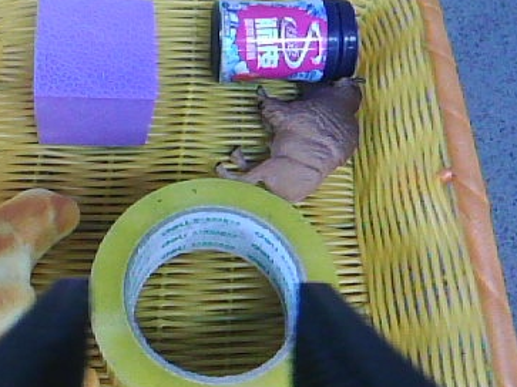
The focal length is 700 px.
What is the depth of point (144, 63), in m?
0.352
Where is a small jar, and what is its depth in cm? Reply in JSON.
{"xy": [302, 39], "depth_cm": 38.7}
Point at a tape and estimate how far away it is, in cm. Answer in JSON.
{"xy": [230, 216], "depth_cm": 33.2}
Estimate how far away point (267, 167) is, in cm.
37.5
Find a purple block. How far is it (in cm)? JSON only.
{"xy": [97, 43], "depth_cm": 35.3}
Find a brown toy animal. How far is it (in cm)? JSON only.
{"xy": [315, 127], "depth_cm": 37.5}
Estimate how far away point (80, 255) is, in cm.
36.3
